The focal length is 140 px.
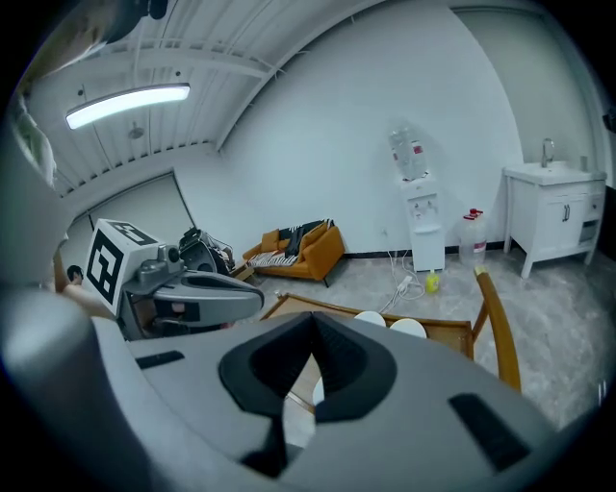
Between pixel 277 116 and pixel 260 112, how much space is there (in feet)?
1.296

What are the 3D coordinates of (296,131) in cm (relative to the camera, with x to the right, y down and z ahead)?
(-19.4, -139.1, 154.7)

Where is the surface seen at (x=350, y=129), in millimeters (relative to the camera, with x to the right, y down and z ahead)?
(391, -1156, 1235)

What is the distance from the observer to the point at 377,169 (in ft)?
4.260

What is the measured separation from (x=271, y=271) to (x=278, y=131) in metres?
2.021

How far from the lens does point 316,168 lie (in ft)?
5.473

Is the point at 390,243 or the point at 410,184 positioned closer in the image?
the point at 410,184

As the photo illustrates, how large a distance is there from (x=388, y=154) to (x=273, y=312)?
1.563 m

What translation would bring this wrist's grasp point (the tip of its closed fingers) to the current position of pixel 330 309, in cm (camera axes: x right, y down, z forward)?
(6.9, 17.9, 36.1)

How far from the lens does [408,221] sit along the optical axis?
43.86 inches

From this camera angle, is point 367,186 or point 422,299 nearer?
point 422,299

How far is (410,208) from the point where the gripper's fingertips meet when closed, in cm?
130.1

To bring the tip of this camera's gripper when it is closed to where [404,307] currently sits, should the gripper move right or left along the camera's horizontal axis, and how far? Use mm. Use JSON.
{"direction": "right", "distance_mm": 745}

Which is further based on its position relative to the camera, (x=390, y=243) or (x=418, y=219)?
(x=390, y=243)

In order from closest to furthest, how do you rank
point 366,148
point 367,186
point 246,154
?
1. point 366,148
2. point 367,186
3. point 246,154

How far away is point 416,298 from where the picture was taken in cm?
101.0

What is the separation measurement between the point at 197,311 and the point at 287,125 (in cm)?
217.0

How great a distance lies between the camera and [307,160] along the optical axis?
167.6 centimetres

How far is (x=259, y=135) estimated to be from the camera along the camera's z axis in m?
1.866

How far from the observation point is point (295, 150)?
1.687 m

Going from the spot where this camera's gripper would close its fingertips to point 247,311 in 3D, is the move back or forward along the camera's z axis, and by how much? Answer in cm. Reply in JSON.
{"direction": "forward", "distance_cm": 2.2}

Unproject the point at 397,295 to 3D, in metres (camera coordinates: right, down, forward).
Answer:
(0.751, 0.468, 1.127)

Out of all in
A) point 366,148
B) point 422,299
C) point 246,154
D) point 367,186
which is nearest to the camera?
point 422,299

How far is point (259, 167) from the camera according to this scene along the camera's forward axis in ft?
7.134

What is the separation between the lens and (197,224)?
2.293m

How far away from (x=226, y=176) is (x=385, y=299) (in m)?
3.494

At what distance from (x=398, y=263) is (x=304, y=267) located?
1.068 meters
